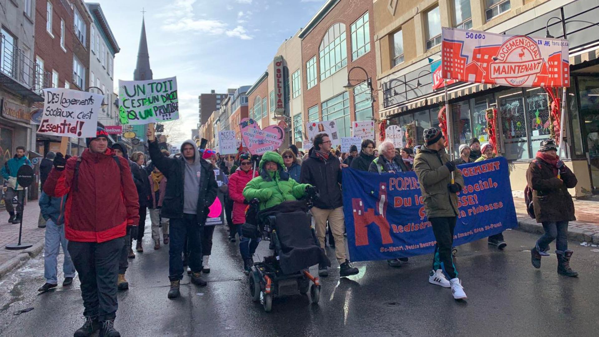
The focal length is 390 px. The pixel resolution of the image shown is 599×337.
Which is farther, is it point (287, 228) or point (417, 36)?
point (417, 36)

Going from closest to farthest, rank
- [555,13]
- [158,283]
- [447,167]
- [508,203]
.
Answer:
[447,167] → [158,283] → [508,203] → [555,13]

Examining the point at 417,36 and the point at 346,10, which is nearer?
the point at 417,36

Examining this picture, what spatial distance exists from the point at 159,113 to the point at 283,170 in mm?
2933

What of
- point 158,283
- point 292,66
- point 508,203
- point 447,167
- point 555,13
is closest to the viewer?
point 447,167

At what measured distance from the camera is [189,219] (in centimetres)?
521

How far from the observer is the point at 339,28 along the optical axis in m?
25.6

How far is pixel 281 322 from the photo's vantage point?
13.1 feet

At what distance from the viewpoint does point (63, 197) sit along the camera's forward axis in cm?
479

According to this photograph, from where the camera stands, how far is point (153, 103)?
269 inches

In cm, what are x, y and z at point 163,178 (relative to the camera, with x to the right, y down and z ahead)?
(-272, 19, 788)

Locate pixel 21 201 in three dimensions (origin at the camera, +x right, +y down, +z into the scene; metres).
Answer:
(-6.91, 0.82, 9.80)

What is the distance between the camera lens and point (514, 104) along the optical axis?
523 inches

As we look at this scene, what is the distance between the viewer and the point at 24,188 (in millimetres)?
10508

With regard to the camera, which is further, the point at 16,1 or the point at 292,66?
the point at 292,66

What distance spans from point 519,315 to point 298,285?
7.53ft

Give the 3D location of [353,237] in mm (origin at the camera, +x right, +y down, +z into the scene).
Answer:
(801, 1034, 5902)

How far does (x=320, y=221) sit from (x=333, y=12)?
23.5 m

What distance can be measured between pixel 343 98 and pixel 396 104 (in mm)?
7043

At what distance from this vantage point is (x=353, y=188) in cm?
607

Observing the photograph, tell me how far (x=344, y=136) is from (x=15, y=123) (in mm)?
17377

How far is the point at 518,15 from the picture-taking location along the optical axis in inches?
503

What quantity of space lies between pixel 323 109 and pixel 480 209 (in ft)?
74.3
